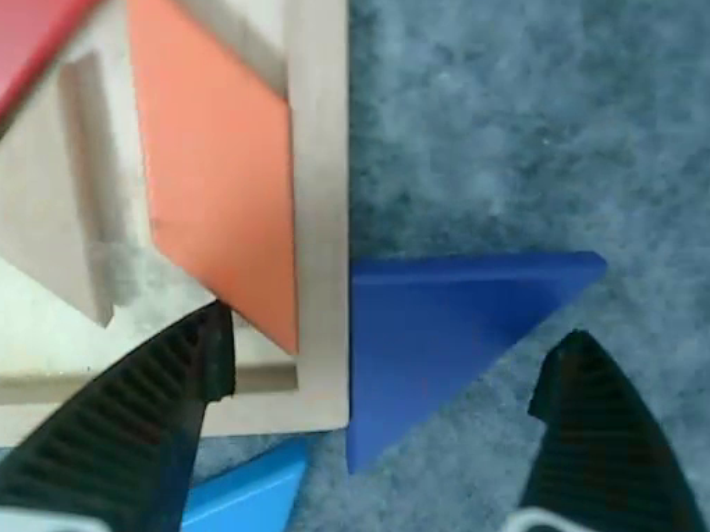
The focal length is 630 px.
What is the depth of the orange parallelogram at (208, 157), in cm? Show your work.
Actual size ≈ 2.8 cm
Endpoints: (143, 165), (291, 147)
Size in pixels = sqrt((291 - 143)^2 + (165 - 147)^2) = 149 px
Depth = focal length * actual size / size in pixels = 630 * 2.8 / 149 = 11.8 cm
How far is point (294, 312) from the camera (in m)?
0.13
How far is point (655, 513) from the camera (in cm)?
7.8
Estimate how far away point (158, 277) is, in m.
0.13
